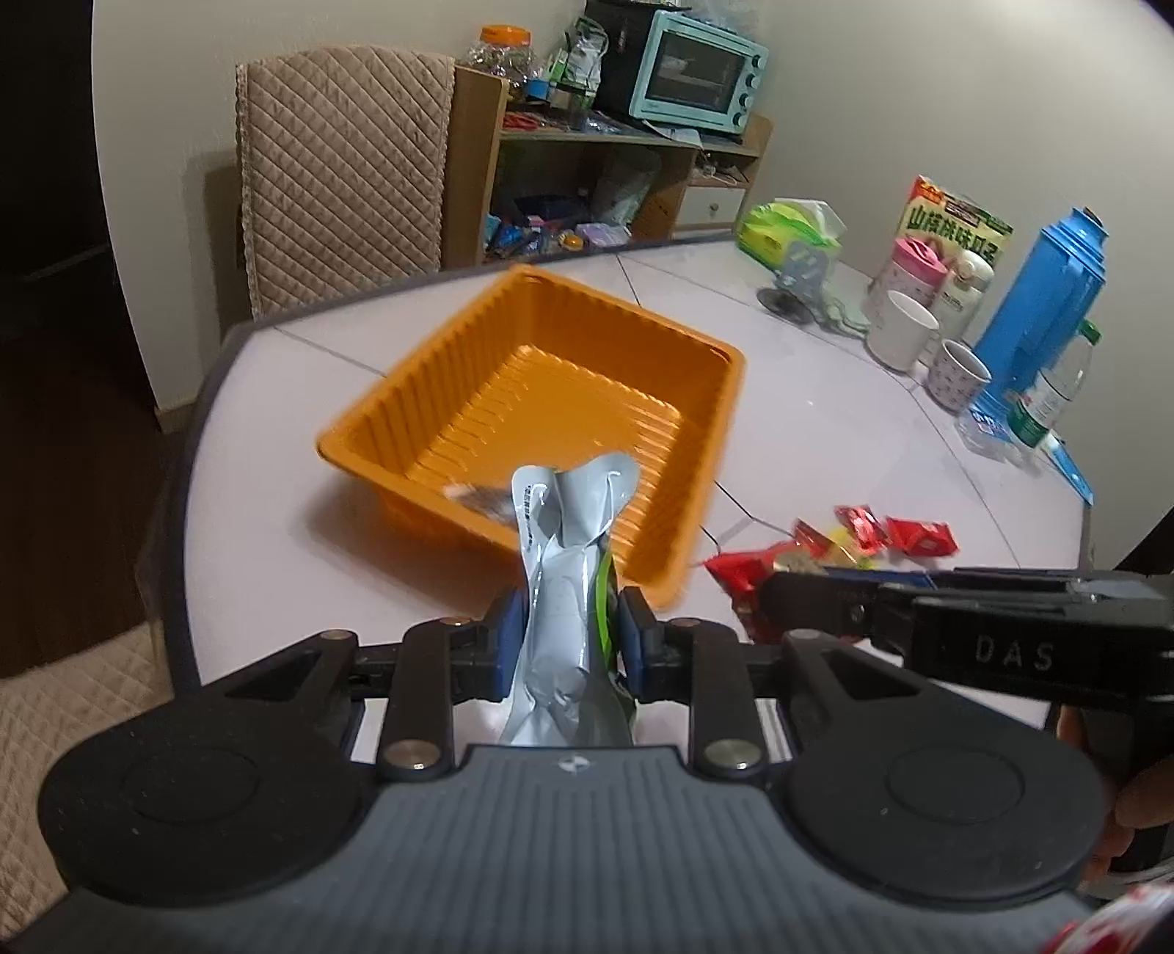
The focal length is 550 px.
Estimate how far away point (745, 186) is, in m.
1.419
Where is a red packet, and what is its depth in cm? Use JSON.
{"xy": [915, 538], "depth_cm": 39.9}
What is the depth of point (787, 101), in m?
1.214
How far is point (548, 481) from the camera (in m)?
0.172
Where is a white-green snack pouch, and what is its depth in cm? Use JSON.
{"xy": [564, 700], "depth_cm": 12.0}
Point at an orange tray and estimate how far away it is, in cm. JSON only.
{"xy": [552, 372], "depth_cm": 47.5}
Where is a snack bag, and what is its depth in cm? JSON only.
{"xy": [935, 216], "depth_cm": 67.5}
